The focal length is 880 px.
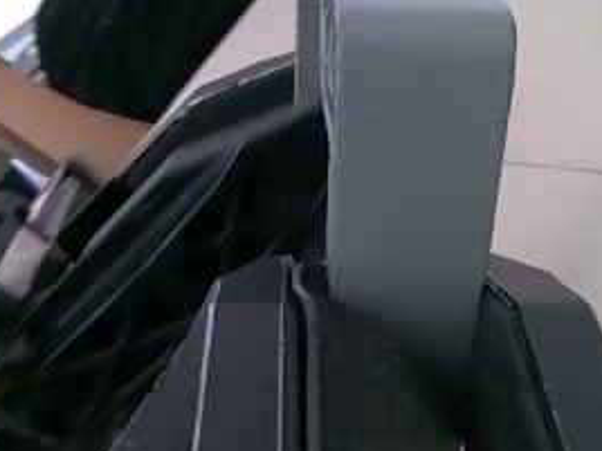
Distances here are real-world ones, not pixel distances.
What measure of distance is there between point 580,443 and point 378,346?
0.074 ft

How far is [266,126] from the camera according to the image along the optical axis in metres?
0.118

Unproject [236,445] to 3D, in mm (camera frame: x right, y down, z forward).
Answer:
(-5, 16, 63)

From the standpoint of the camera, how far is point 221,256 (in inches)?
5.07

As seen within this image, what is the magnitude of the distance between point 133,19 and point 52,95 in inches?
5.09

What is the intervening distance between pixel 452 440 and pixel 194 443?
0.102ft

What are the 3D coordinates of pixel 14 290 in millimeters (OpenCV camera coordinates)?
(-50, 11, 151)

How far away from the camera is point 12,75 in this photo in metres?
0.957

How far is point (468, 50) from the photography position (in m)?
0.072

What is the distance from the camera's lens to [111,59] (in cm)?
103.0

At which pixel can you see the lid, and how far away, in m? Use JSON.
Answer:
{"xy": [403, 117], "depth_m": 0.074}

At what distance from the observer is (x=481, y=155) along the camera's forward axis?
0.247 ft

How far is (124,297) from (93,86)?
0.961 meters

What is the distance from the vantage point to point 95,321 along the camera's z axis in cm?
14.0

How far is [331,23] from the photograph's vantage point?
3.04 inches
